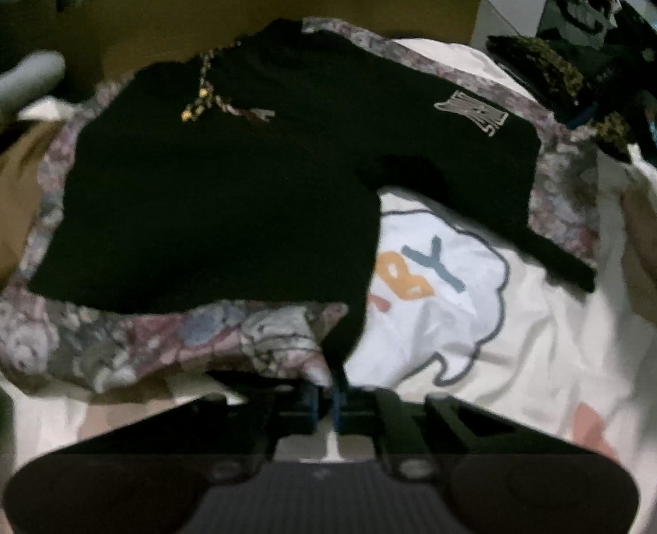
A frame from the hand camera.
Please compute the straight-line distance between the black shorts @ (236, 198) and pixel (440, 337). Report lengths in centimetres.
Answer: 16.0
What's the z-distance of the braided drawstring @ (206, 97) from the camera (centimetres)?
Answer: 29.9
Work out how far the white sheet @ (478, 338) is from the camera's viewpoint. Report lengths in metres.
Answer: 0.170
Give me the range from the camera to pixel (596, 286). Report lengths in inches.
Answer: 7.7
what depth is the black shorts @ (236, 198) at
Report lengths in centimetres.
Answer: 21.7
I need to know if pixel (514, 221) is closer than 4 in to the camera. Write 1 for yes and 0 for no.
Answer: 0
